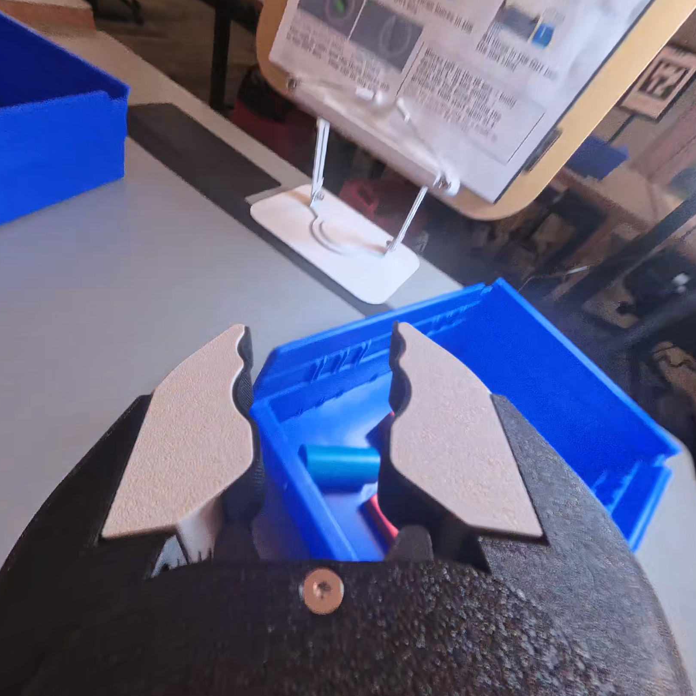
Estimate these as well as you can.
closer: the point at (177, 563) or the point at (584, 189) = The point at (177, 563).
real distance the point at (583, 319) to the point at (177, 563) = 243.3 cm.
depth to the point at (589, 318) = 207.2 cm.
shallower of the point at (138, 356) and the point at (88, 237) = The point at (138, 356).
